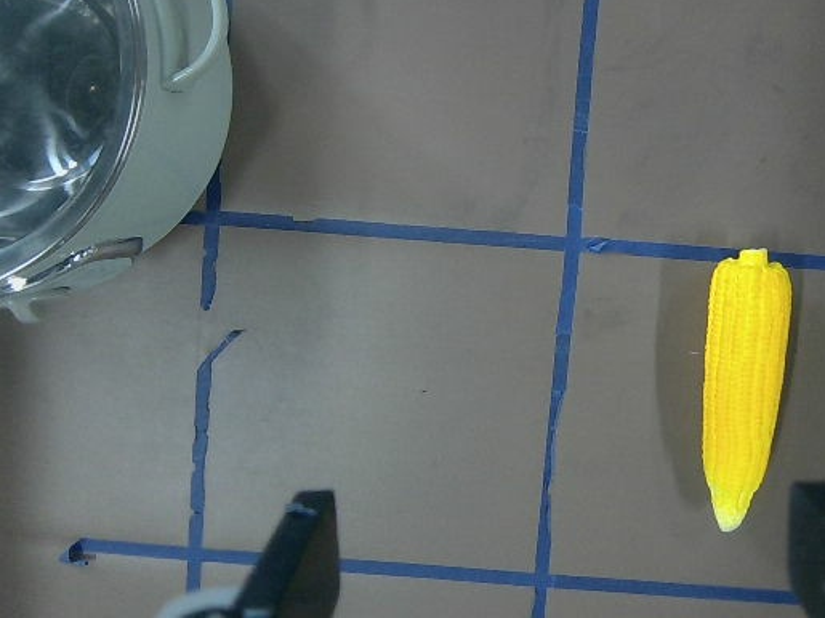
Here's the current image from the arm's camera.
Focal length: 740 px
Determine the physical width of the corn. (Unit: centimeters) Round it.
I'd put it at 5 centimeters.

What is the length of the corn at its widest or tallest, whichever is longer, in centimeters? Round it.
Roughly 18 centimeters at its longest.

